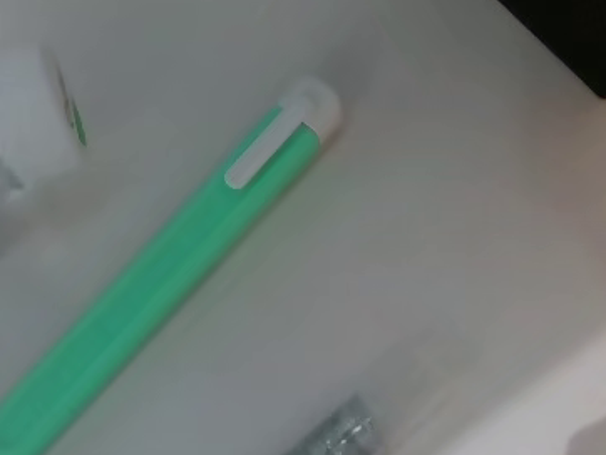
camera range to point (412, 434)	232 mm.
point (7, 288) camera range	258 mm.
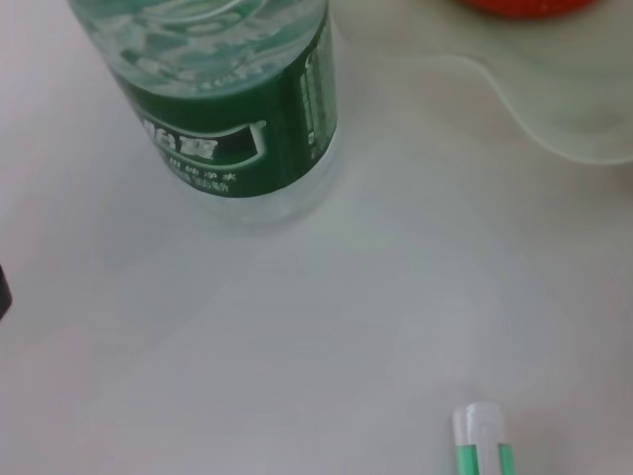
camera range to point (62, 214)	233 mm.
point (117, 323) camera range	217 mm.
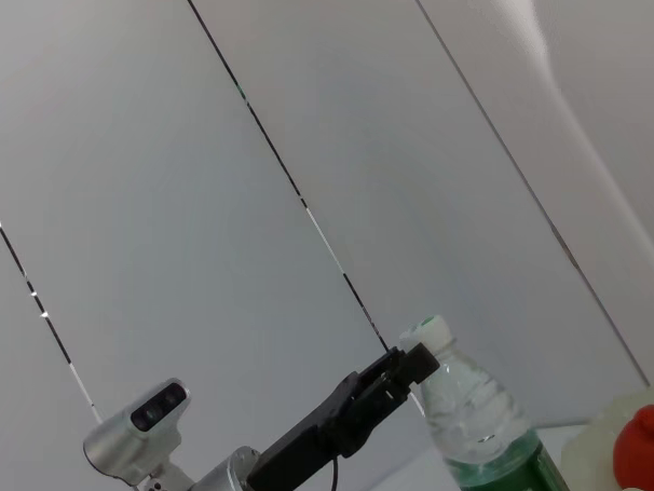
camera range to point (179, 175)	971 mm.
point (204, 271) camera range	947 mm.
